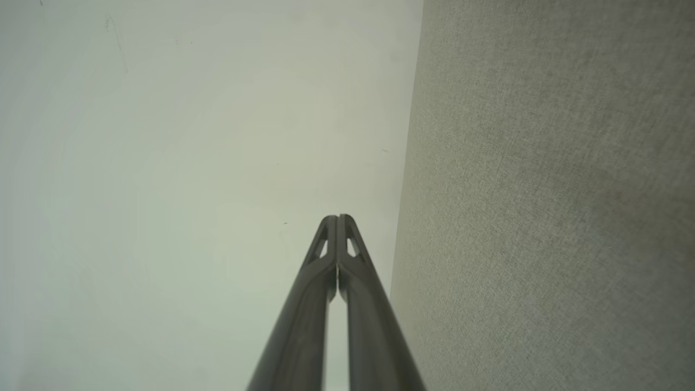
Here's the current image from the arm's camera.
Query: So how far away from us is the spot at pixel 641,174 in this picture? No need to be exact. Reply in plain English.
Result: The distance from the camera to the spot at pixel 641,174 is 0.11 metres.
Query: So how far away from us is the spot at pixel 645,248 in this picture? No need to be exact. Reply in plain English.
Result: The distance from the camera to the spot at pixel 645,248 is 0.11 metres.
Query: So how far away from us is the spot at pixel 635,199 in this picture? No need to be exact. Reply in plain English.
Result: The distance from the camera to the spot at pixel 635,199 is 0.11 metres.
